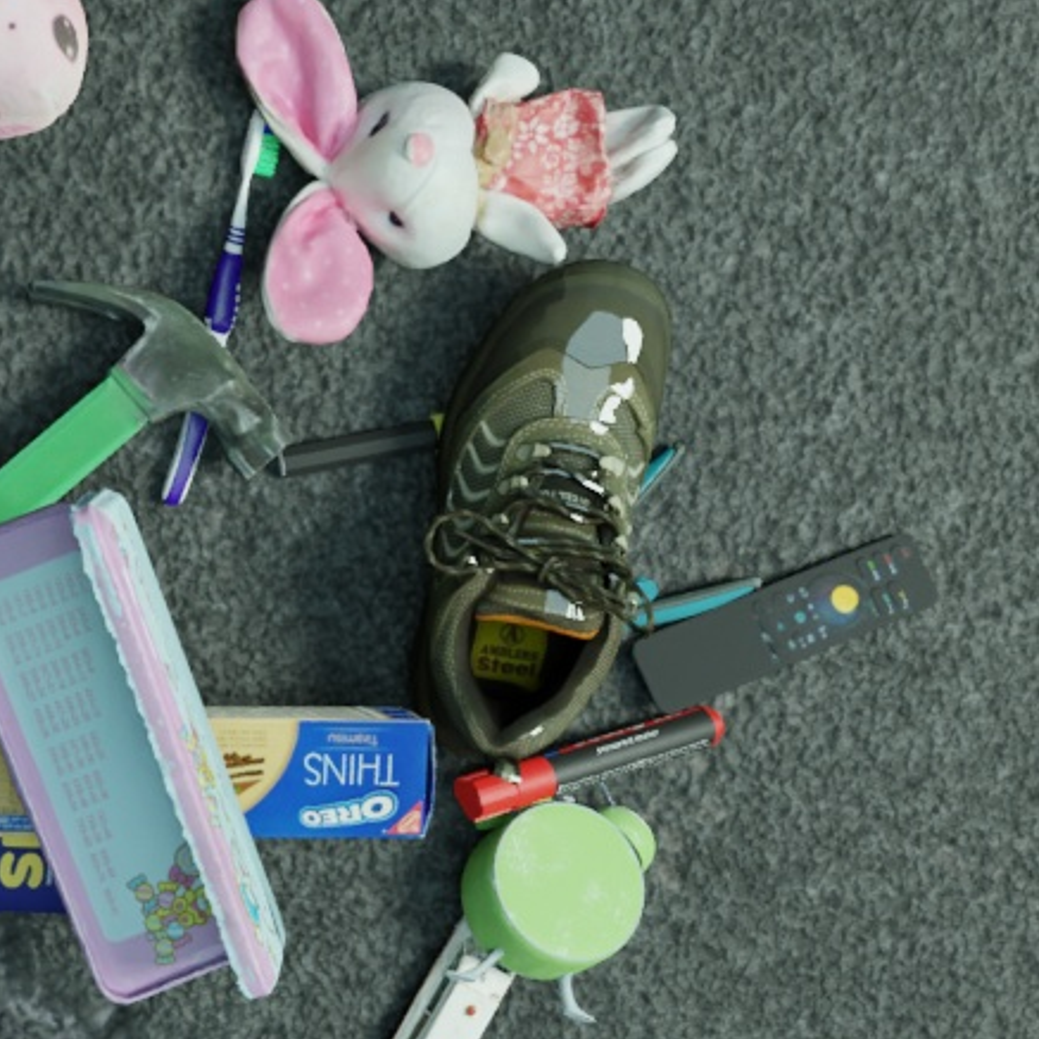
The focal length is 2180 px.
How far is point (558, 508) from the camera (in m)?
0.907
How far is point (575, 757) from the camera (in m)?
1.036
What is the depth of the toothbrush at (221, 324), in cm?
100.5
